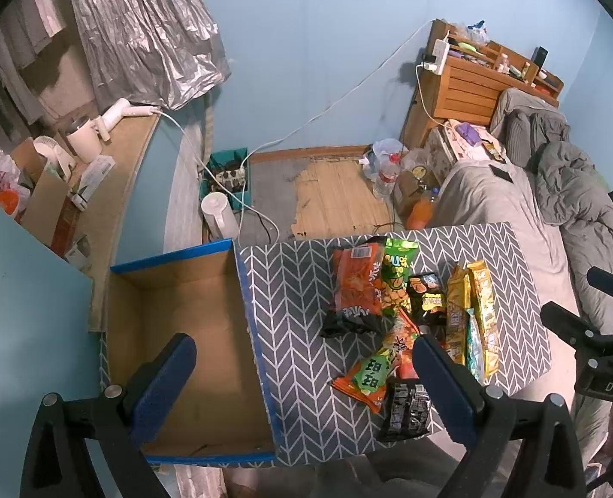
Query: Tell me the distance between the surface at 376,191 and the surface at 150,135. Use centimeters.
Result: 116.7 cm
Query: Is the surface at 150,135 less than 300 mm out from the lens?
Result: no
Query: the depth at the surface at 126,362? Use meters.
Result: 0.311 m
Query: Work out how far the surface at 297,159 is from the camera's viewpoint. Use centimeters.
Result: 153.9 cm
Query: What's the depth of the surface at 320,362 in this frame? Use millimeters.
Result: 390 mm
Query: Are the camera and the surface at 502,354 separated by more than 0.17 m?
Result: yes
